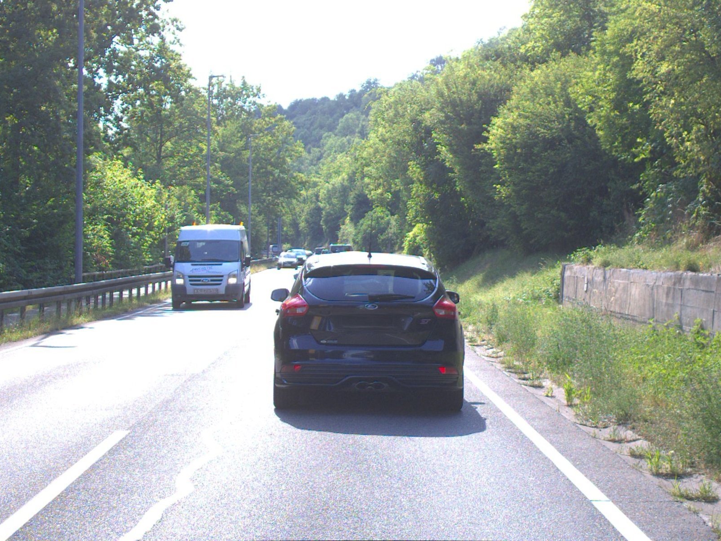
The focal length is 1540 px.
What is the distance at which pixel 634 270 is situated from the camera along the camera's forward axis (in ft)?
83.1

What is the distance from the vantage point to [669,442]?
1197cm

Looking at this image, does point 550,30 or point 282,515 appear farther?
point 550,30

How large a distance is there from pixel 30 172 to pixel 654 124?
26.1 meters

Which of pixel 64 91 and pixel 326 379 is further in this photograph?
pixel 64 91

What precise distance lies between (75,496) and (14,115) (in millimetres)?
34282

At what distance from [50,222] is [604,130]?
1873 cm

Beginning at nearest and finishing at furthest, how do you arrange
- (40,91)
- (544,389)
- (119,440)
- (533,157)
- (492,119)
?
(119,440) < (544,389) < (40,91) < (533,157) < (492,119)

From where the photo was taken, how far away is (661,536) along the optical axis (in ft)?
26.7

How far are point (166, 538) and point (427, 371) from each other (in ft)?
18.9

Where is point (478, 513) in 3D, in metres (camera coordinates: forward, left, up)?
(8.97, -0.69, -1.40)

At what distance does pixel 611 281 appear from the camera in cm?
2768

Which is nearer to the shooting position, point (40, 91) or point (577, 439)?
point (577, 439)

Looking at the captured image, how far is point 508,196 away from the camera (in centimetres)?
5200

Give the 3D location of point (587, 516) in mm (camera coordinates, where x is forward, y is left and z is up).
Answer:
(8915, -1313, -1411)

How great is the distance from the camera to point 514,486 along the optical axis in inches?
389

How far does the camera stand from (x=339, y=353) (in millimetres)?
13597

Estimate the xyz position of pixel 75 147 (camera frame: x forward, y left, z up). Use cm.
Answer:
(4617, 851, 366)

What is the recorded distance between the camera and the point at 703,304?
19.7 meters

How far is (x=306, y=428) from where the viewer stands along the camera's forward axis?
42.0 feet

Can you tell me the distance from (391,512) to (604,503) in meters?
1.34

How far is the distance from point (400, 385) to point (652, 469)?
3509 mm

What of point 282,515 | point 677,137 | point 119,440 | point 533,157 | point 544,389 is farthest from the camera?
point 533,157
